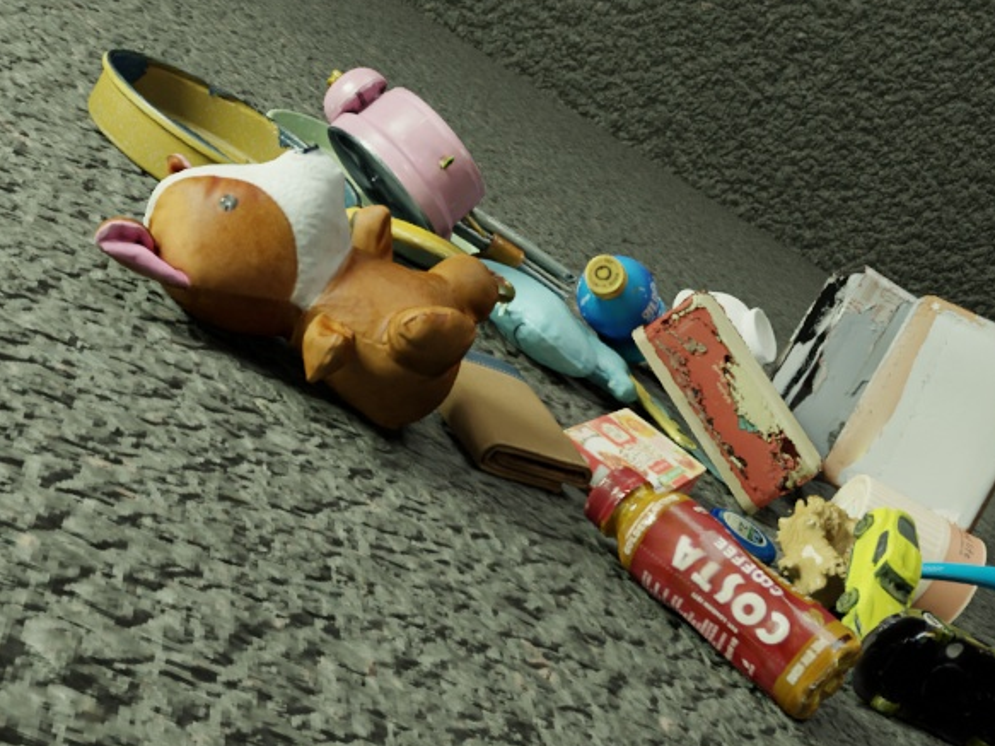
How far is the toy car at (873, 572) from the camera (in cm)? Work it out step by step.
Opposite edges: (894, 508), (862, 637)
Physical span ~ 8.5 cm
Span in the image = sqrt((894 - 862)**2 + (637 - 508)**2) = 133 px
Focal length ~ 1570 px
Distance from the camera = focal length * physical span / span in the image = 1570 * 8.5 / 133 = 100.3 cm
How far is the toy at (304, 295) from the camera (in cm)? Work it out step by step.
Opposite edges: (166, 176), (459, 372)
Physical span ~ 19.0 cm
Span in the image = sqrt((459 - 166)**2 + (372 - 176)**2) = 353 px
Distance from the camera = focal length * physical span / span in the image = 1570 * 19.0 / 353 = 84.5 cm
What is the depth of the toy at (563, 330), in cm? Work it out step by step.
Opposite edges: (485, 263), (637, 393)
Physical span ~ 15.3 cm
Span in the image = sqrt((637 - 485)**2 + (393 - 263)**2) = 200 px
Distance from the camera = focal length * physical span / span in the image = 1570 * 15.3 / 200 = 120.1 cm
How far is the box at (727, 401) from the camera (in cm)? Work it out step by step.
Opposite edges: (666, 312), (787, 495)
Physical span ~ 16.8 cm
Span in the image = sqrt((787 - 666)**2 + (495 - 312)**2) = 219 px
Distance from the camera = focal length * physical span / span in the image = 1570 * 16.8 / 219 = 120.4 cm
